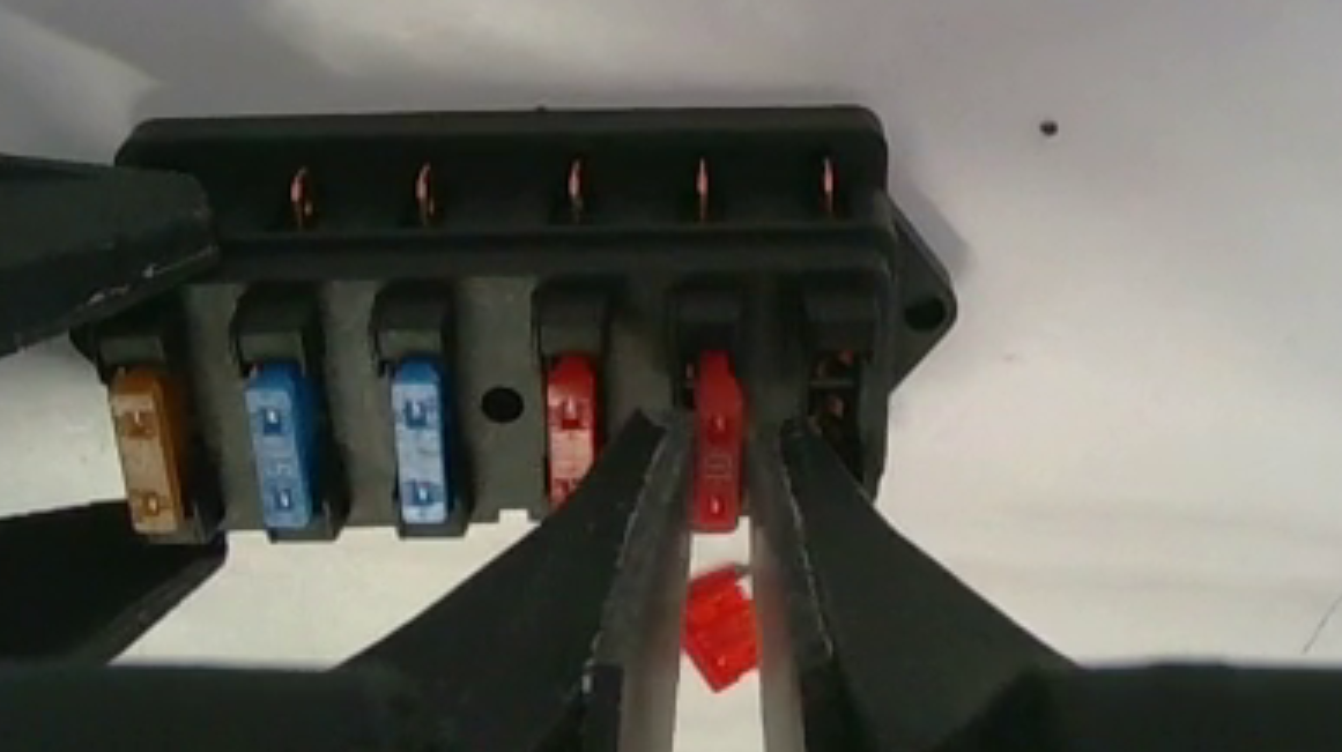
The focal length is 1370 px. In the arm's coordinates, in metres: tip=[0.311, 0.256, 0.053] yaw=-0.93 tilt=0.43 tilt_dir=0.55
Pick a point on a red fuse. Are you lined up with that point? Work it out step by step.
Red fuse: at (716, 507)
Going straight down, the gripper lands at: (693, 405)
Gap right in the image: about 0.003 m
Gap up in the image: about -0.013 m
Image right, in the arm's axes = (cos(yaw), sin(yaw)) = (cos(-0.93), sin(-0.93)) = (0.598, -0.802)
Image up, in the arm's axes = (-sin(yaw), cos(yaw)) = (0.802, 0.598)
Move = gap right * image right + gap up * image up = 0.003 * (0.598, -0.802) + (-0.013) * (0.802, 0.598) = (-0.009, -0.010) m
Goal = tip + move = (0.311, 0.256) + (-0.009, -0.010) = (0.302, 0.246) m
Distance to move = sqrt((-0.009)^2 + (-0.010)^2) = 0.013 m
Lined up (within 0.02 m)? 0.013 < 0.02, so yes
